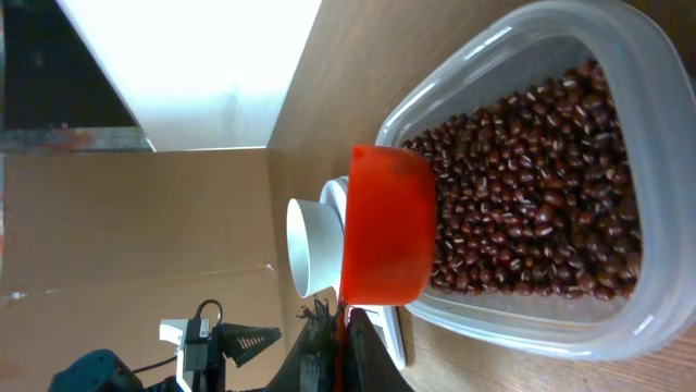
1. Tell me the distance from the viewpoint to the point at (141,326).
1063 mm
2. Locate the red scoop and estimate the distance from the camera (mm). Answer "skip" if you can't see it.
(387,228), 101 mm
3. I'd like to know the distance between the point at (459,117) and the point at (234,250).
1113 mm
